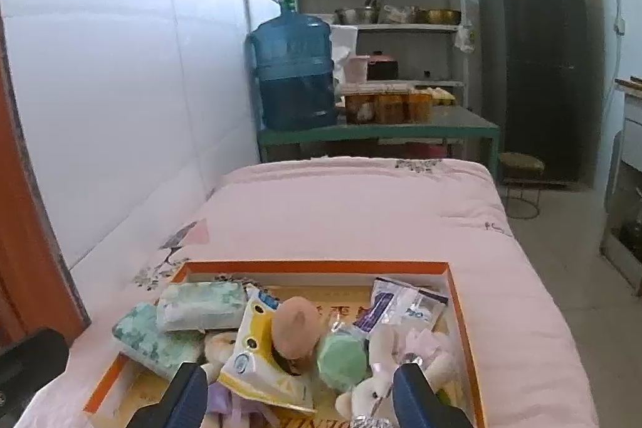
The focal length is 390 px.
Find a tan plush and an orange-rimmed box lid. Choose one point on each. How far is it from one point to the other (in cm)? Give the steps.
Tan plush: at (298, 324), depth ≈ 29.1 cm
Orange-rimmed box lid: at (457, 327), depth ≈ 32.5 cm
Gap in the image plane ≈ 14.3 cm
Depth gap = 32.5 − 29.1 = 3.4 cm
Distance = √(gap in the image plane² + depth gap²) = √(14.3² + 3.4²) = 14.7 cm
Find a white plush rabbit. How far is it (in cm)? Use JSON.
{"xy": [373, 386], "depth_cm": 23.8}
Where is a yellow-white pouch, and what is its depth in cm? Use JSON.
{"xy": [257, 361], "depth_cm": 27.6}
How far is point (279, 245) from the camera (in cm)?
53.1
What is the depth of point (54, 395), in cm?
31.8
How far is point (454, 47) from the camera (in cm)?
203.0
